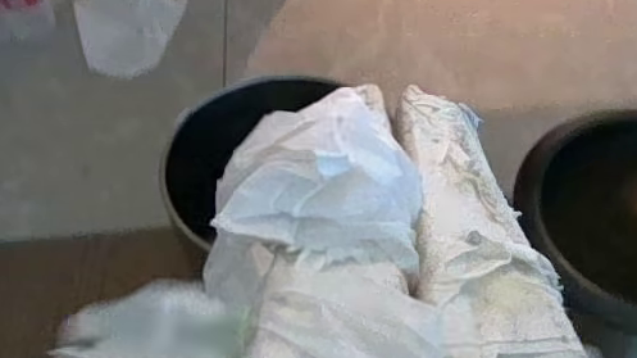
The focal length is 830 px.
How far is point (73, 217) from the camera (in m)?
1.010
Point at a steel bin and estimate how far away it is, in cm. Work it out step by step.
Location: (195, 148)
Edges: (169, 213), (281, 76)
Span in the image = √((281 - 169)² + (213 - 76)²) = 177 px
True span ≈ 15.4 cm
Distance = focal length × true span / span in the image = 830 × 15.4 / 177 = 72.2 cm
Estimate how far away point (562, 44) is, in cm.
115.3
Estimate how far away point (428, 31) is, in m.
1.190
